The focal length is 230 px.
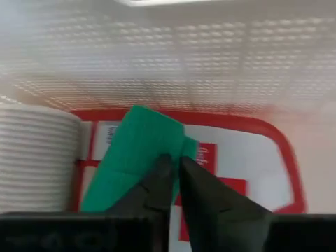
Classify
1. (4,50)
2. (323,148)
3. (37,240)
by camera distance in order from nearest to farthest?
(37,240), (4,50), (323,148)

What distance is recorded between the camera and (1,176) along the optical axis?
0.108m

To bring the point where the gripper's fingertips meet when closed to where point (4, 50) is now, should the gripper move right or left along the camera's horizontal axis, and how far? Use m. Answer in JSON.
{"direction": "left", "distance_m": 0.083}

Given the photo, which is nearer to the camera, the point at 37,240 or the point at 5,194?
the point at 37,240

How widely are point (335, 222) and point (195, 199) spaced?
42 millimetres

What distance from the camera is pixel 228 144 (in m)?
0.126

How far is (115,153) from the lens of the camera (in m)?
0.096

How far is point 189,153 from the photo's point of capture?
115mm

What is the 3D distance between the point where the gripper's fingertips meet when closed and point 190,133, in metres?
0.026

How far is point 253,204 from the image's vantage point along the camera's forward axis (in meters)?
0.064

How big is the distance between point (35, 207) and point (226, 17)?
12.5cm

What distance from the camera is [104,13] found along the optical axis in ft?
0.262

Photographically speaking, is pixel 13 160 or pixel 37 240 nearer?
pixel 37 240

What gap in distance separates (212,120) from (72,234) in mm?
106

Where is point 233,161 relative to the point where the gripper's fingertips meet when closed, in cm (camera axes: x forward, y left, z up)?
(1.4, -3.1, 0.1)

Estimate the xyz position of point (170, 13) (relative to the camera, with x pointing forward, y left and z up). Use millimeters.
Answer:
(78, -1, 39)

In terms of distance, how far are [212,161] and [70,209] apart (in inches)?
3.61

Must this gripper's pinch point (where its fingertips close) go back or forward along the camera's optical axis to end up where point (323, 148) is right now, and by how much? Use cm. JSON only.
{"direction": "forward", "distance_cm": 6.4}

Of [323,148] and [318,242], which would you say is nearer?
[318,242]

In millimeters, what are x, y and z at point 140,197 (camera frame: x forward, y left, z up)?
(65, 8, -21)

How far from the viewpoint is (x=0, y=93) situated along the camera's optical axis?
0.127m

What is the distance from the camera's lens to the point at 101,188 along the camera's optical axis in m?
0.092

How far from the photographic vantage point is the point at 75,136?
13.9 cm

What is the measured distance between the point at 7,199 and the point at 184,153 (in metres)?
0.091

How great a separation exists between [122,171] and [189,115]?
56 millimetres

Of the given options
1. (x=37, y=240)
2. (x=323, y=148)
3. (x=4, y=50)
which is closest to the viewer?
(x=37, y=240)

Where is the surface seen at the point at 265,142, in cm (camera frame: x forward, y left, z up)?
(12.7, -5.4, -0.9)
